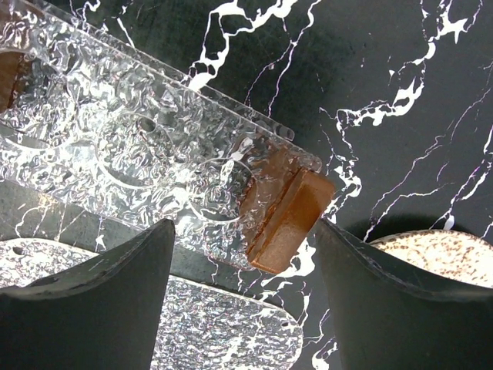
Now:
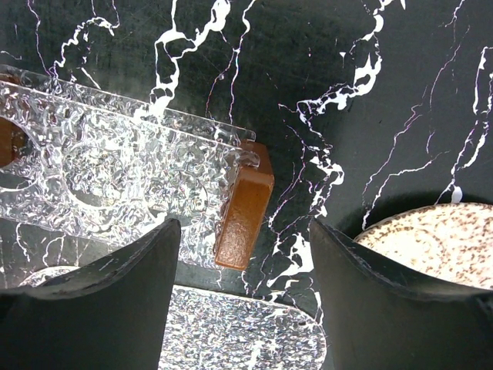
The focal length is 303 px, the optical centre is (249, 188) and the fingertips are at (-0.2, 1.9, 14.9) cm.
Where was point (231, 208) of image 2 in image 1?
[287, 211]
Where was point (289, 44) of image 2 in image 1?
[346, 49]
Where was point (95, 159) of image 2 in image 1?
[145, 131]
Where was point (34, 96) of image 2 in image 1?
[91, 44]
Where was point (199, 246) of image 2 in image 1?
[233, 243]
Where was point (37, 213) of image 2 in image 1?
[55, 181]
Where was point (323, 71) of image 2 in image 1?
[370, 84]
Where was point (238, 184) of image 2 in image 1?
[300, 188]
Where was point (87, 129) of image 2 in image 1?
[145, 96]
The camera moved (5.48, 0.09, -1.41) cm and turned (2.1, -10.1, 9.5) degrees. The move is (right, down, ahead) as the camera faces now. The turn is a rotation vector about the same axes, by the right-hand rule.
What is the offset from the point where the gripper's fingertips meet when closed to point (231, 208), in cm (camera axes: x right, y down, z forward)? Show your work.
Same point in image 1: (287, 211)
Lens distortion: small
Corrected for the turn = (287, 211) rotated by (-2.1, 10.1, -9.5) degrees = (347, 212)
Disparity in x = 347 - 231 = 116 px
Pixels from centre = 347 - 249 = 98 px
Depth = (focal length * move right - pixels from centre * move ahead) / disparity = (303 * 5.48 - 98 * (-1.41)) / 116 = (1660.44 - (-138.18)) / 116 = 1798.62 / 116 = 15.5 cm
Right of the camera = (x - centre x) * depth / focal length = (231 - 249) * 15.5 / 303 = -0.9 cm
Down from the camera = (y - centre y) * depth / focal length = (208 - 188) * 15.5 / 303 = 1.0 cm
Offset = (right, down, depth) - fingertips = (-0.9, 1.0, 15.5) - (-0.2, 1.9, 14.9) = (-0.7, -0.9, 0.6) cm
Is that point where the fingertips would close? maybe
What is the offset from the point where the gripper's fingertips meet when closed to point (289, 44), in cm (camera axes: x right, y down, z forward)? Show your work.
Same point in image 1: (346, 49)
Lens distortion: small
Corrected for the turn = (346, 49) rotated by (-2.1, 10.1, -9.5) degrees = (381, 34)
Disparity in x = 381 - 289 = 92 px
Pixels from centre = 381 - 249 = 132 px
Depth = (focal length * move right - pixels from centre * move ahead) / disparity = (303 * 5.48 - 132 * (-1.41)) / 92 = (1660.44 - (-186.12)) / 92 = 1846.56 / 92 = 20.1 cm
Right of the camera = (x - centre x) * depth / focal length = (289 - 249) * 20.1 / 303 = 2.7 cm
Down from the camera = (y - centre y) * depth / focal length = (44 - 188) * 20.1 / 303 = -9.6 cm
Offset = (right, down, depth) - fingertips = (2.7, -9.6, 20.1) - (-0.2, 1.9, 14.9) = (2.9, -11.5, 5.2) cm
Is that point where the fingertips would close? no
